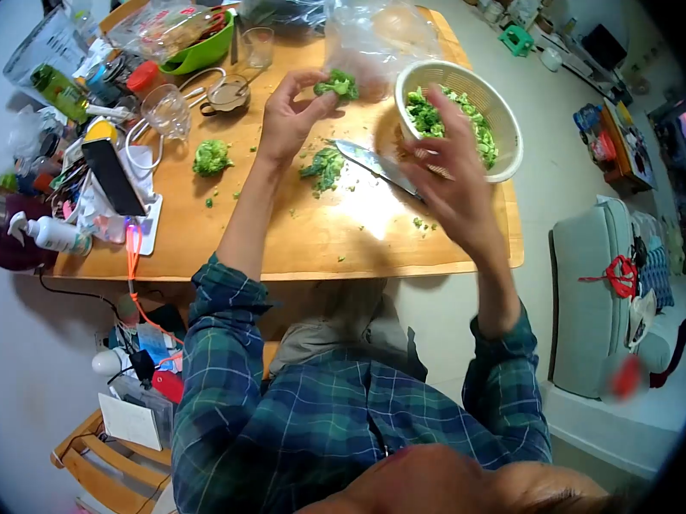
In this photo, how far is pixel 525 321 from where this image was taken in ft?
0.977

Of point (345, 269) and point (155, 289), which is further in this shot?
point (155, 289)

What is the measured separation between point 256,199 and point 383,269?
21.4 centimetres

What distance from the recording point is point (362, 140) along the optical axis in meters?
0.418

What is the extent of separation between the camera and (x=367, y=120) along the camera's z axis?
42.6 centimetres

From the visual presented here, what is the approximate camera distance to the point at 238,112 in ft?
1.296

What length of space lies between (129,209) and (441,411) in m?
0.569

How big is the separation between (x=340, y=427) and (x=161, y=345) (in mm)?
603

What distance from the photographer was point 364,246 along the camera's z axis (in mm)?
398

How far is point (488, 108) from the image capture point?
0.401 meters

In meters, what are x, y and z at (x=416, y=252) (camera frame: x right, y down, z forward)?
(0.118, -0.007, 0.412)

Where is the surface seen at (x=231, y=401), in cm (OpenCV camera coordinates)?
(-11.2, 15.2, 22.7)

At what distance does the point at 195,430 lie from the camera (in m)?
0.181

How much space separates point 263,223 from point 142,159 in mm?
278

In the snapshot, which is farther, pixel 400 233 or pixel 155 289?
pixel 155 289

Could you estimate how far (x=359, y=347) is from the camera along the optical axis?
20.89 inches

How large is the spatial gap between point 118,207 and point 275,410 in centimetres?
39.8

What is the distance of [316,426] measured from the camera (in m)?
0.252

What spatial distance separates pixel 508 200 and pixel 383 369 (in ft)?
1.303

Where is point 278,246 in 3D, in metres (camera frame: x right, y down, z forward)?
(-0.096, -0.015, 0.389)
